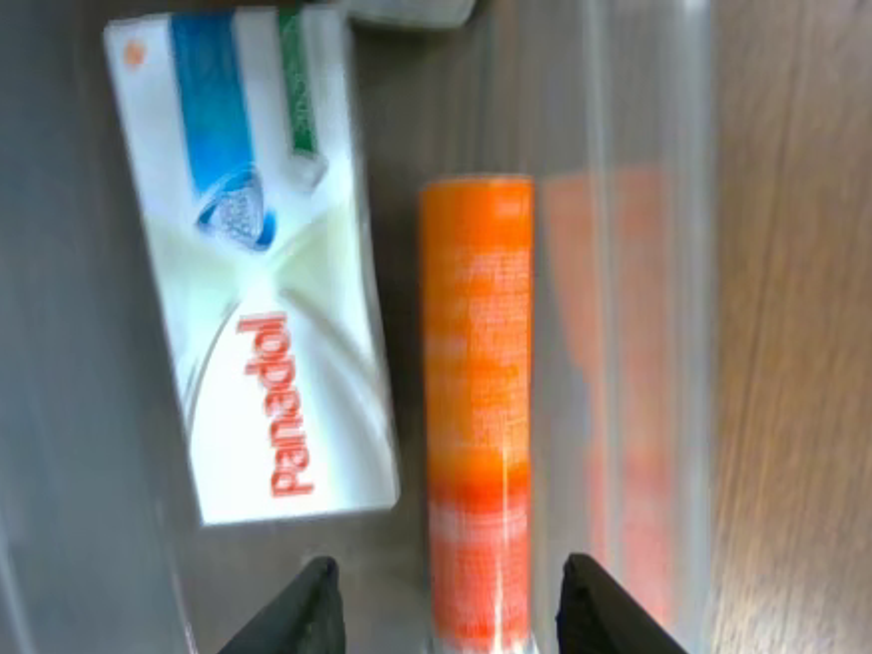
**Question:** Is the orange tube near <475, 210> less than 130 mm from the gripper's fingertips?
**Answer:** yes

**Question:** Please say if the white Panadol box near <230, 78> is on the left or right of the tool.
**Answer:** left

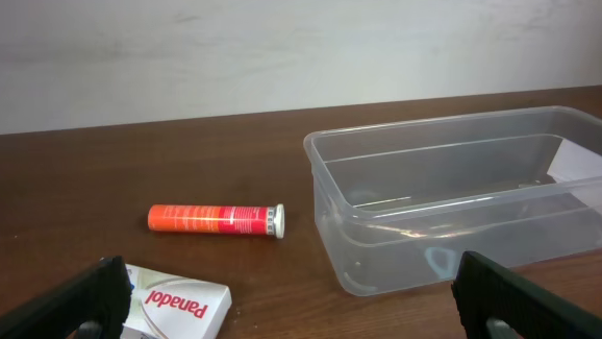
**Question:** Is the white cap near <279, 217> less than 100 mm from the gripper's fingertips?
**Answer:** no

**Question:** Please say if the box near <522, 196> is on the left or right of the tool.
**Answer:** right

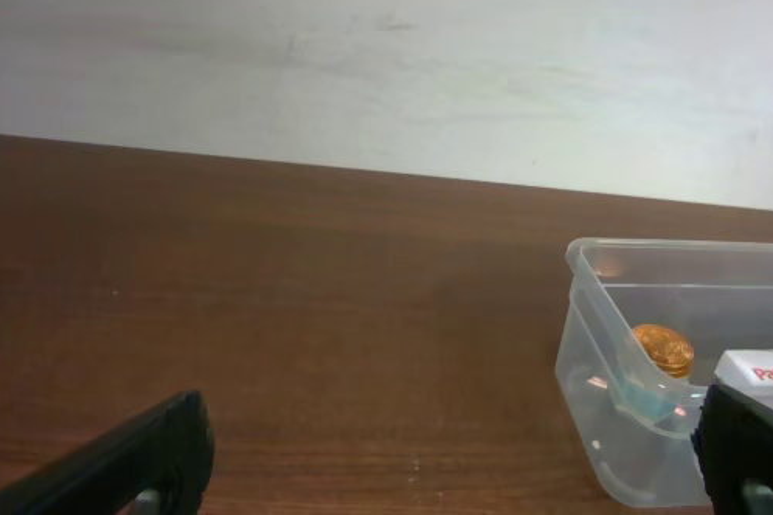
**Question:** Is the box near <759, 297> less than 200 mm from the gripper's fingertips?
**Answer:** no

